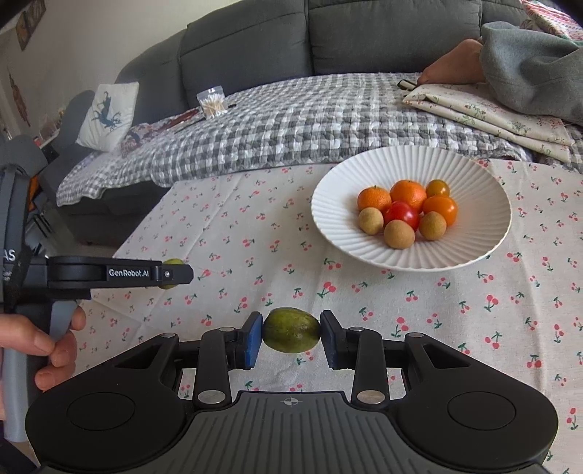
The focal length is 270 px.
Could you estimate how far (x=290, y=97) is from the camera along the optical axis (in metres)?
0.578

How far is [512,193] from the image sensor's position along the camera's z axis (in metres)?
0.259

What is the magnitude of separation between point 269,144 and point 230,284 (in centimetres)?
27.0

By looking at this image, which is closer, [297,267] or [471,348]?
[471,348]

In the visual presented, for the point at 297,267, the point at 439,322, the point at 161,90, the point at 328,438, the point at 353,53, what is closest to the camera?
the point at 328,438

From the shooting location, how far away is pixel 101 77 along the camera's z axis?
1.170 meters

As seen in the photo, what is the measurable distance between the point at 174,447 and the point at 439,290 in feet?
0.767

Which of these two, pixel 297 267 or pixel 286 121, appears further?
pixel 286 121

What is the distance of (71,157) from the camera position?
41.71 inches

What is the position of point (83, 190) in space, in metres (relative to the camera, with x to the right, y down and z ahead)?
(-0.760, -0.223, 0.759)

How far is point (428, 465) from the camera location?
34 mm

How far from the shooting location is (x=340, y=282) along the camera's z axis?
0.832ft

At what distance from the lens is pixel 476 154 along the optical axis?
0.304m

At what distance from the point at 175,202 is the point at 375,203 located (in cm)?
37.9

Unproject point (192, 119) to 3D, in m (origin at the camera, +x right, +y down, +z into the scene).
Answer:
(-0.344, -0.458, 0.815)

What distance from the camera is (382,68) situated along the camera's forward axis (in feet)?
2.137

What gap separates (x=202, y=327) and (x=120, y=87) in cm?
138.1

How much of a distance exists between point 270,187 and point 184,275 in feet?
0.773

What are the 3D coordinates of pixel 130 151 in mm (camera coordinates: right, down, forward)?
(-571, -354, 792)

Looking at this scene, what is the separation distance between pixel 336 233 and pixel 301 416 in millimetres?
210

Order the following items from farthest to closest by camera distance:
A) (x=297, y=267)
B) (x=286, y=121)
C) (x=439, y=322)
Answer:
(x=286, y=121)
(x=297, y=267)
(x=439, y=322)

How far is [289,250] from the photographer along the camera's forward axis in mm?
300

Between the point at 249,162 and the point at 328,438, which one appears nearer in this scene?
the point at 328,438
